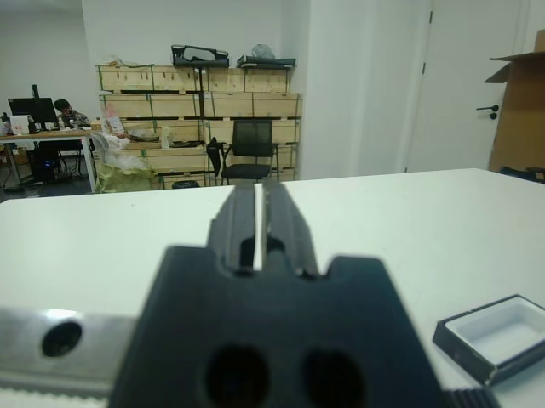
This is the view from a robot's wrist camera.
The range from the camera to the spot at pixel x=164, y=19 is 2.9 m.
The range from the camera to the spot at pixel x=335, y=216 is 0.5 m.
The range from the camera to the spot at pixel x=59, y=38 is 3.2 m.
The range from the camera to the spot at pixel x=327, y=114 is 2.8 m.
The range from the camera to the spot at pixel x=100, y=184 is 2.3 m.
